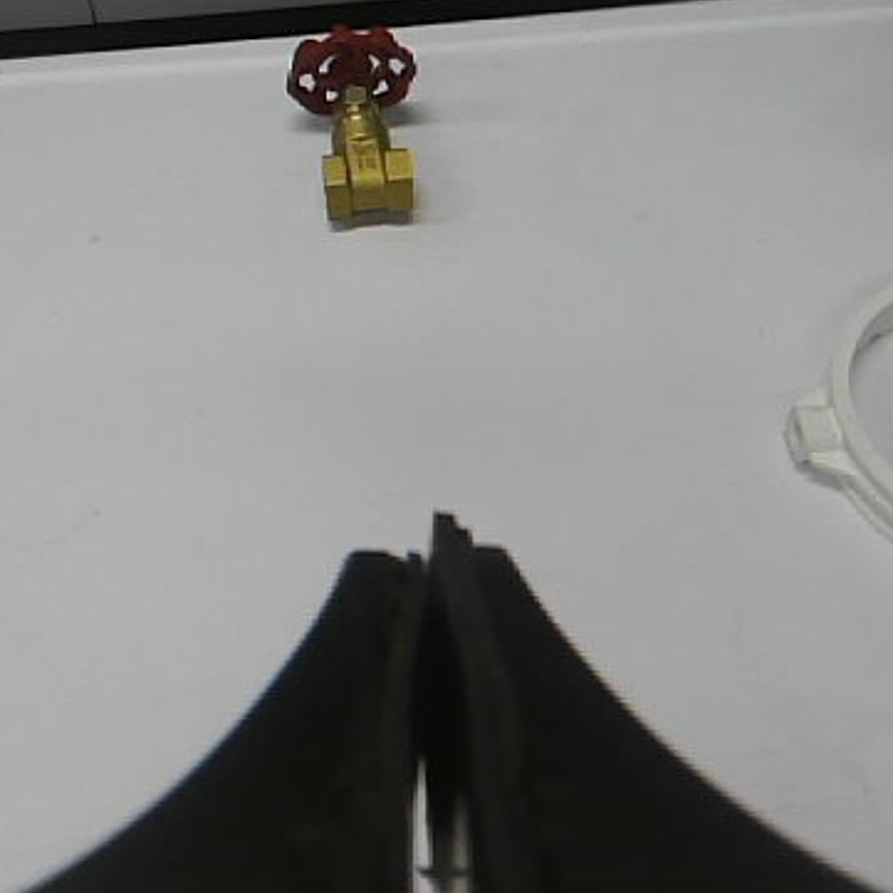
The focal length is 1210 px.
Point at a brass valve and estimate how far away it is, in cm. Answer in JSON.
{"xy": [367, 176], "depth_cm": 45.8}
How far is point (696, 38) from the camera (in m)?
0.542
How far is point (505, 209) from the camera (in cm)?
47.6
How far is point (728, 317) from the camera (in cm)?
44.0
